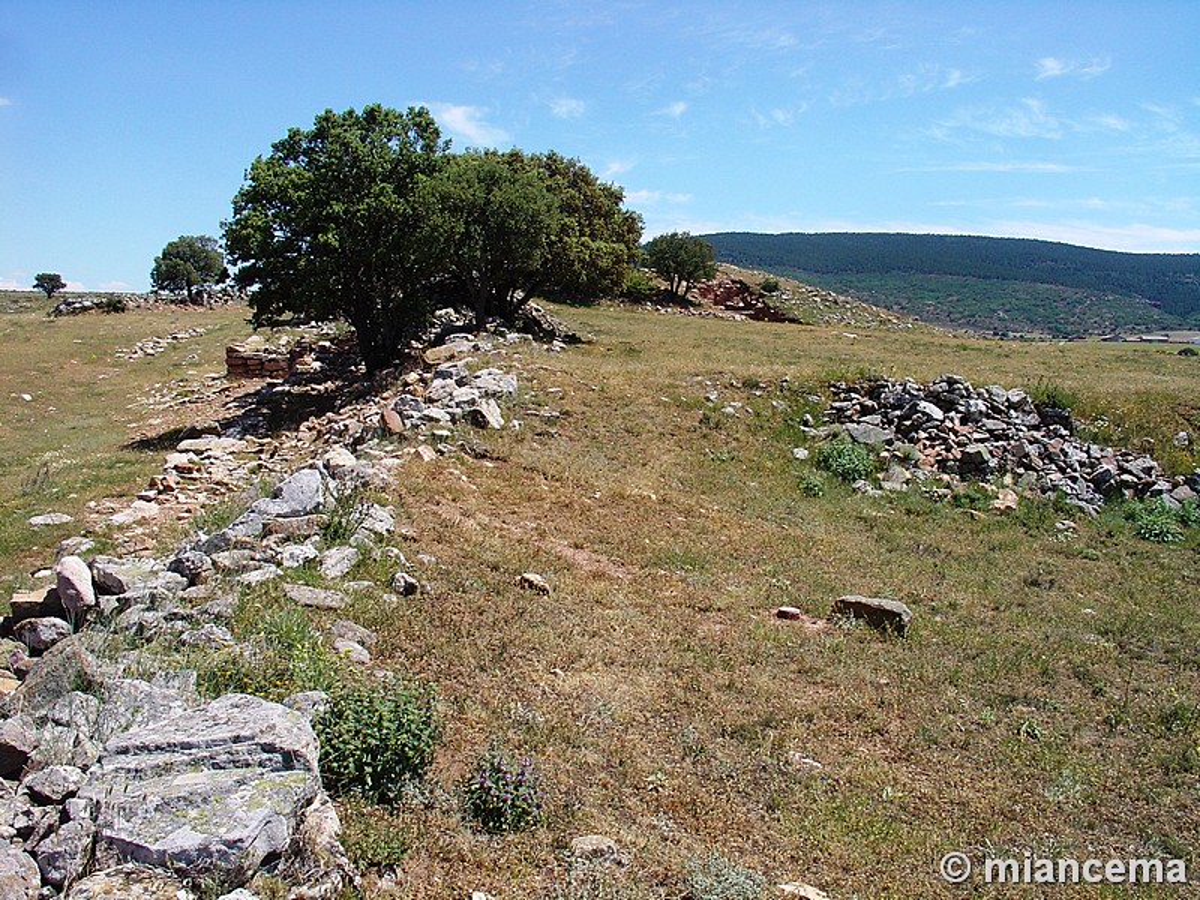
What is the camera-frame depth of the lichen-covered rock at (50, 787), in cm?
468.8
